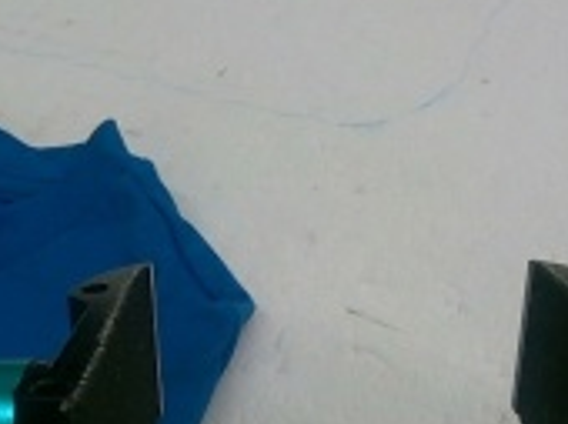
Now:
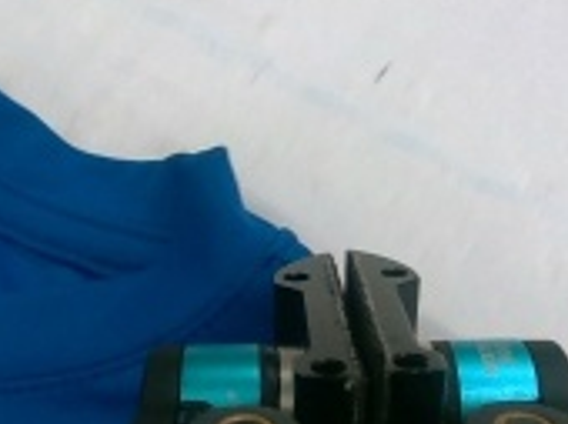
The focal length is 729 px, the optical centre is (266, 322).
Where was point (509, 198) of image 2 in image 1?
[296, 118]
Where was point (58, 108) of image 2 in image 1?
[32, 118]
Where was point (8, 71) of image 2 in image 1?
out of view
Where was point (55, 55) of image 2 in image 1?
[27, 93]
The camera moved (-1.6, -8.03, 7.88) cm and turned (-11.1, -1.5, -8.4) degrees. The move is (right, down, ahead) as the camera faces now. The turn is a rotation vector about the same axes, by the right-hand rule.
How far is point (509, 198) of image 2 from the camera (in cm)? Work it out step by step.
Match in image 1: (296, 118)
Lens distortion: small
With the camera's turn undone = (296, 118) rotated by (11.1, 1.5, 8.4) degrees = (361, -36)
Parallax in y = -36 - 198 = -234 px
Pixels from centre = -36 - 322 = -358 px
Depth = (focal length * move down - pixels from centre * move ahead) / parallax = (729 * (-8.03) - (-358) * 7.88) / (-234) = (-5853.87 - (-2821.04)) / (-234) = -3032.83 / (-234) = 13.0 cm
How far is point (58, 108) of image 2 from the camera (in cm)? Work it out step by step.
Match in image 1: (32, 118)
Lens distortion: small
With the camera's turn undone = (32, 118) rotated by (11.1, 1.5, 8.4) degrees = (80, -77)
Parallax in y = -77 - 108 = -185 px
Pixels from centre = -77 - 322 = -399 px
Depth = (focal length * move down - pixels from centre * move ahead) / parallax = (729 * (-8.03) - (-399) * 7.88) / (-185) = (-5853.87 - (-3144.12)) / (-185) = -2709.75 / (-185) = 14.6 cm
